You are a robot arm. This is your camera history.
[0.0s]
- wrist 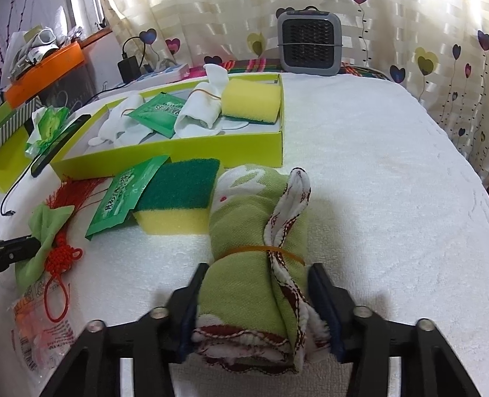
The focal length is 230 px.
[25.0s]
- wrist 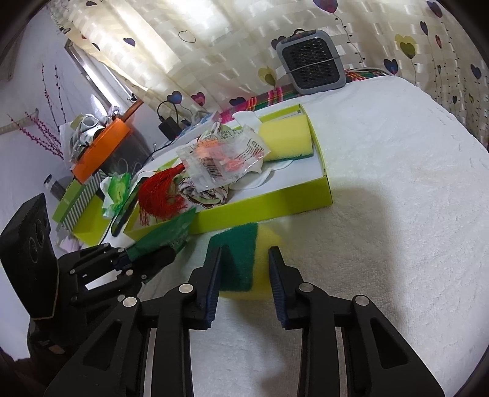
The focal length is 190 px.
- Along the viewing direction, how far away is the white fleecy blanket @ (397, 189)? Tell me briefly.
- The camera is 4.8 inches from the white fleecy blanket @ (397, 189).
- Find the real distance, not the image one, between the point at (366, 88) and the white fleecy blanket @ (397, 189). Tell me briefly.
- It's about 8.9 inches.
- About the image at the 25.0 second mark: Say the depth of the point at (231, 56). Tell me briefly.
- About 15.2 inches from the camera.
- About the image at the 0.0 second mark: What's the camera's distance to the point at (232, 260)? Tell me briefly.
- Approximately 3.6 inches.
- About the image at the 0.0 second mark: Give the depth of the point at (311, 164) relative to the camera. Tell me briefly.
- The depth is 7.3 inches.
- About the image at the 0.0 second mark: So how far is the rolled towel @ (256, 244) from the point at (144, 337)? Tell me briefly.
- ~2.3 inches
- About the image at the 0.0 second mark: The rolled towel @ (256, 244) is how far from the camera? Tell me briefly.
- Somewhere near 3.7 inches.
